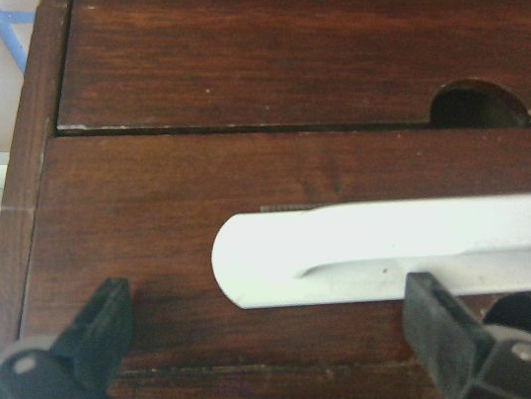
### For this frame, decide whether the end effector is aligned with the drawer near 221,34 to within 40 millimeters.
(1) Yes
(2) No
2

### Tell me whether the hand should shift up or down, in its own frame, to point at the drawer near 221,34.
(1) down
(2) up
2

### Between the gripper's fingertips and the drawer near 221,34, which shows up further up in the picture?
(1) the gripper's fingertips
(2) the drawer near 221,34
2

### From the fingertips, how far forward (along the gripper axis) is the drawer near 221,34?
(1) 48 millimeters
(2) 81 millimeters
1

